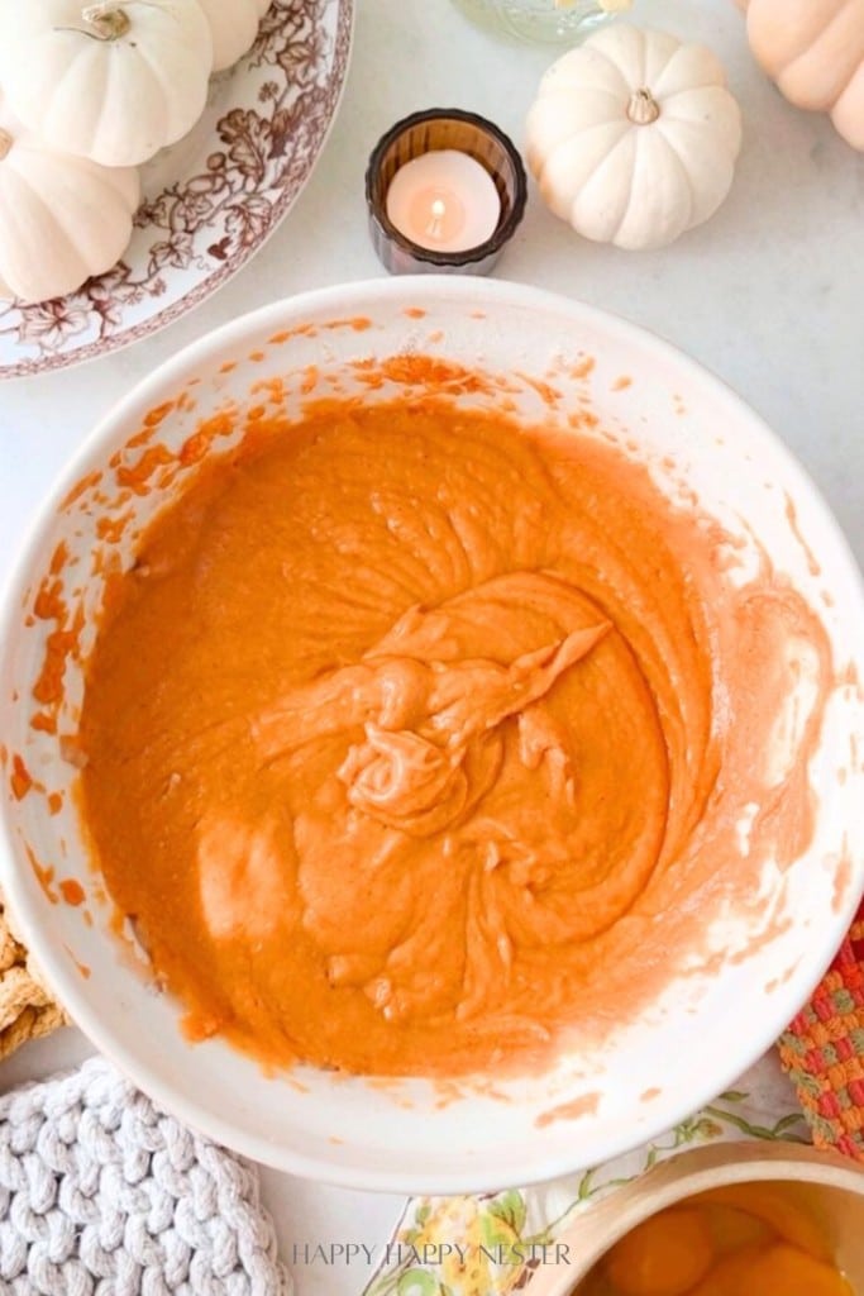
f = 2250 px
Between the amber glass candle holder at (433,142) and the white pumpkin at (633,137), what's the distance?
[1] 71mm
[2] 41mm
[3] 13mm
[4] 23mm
[1]
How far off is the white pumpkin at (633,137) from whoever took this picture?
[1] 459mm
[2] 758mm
[2]
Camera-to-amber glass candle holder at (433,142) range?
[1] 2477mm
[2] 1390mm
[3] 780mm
[3]
